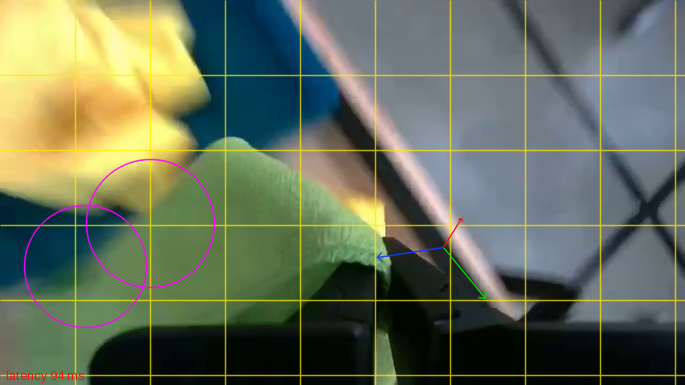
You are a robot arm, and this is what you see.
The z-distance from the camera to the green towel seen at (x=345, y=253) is 8.9 cm.
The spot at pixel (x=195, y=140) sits 27.7 cm from the camera.
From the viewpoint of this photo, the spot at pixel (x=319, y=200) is 10.4 cm away.
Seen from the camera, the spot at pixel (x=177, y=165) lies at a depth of 26.7 cm.
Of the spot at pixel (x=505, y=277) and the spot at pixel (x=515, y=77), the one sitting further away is the spot at pixel (x=515, y=77).
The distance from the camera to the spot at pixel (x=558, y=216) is 152.9 cm.
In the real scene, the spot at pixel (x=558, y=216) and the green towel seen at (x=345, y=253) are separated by 171.4 cm, point to point.
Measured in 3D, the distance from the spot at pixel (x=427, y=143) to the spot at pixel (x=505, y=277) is 108.5 cm.
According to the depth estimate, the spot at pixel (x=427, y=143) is 139.1 cm from the camera.
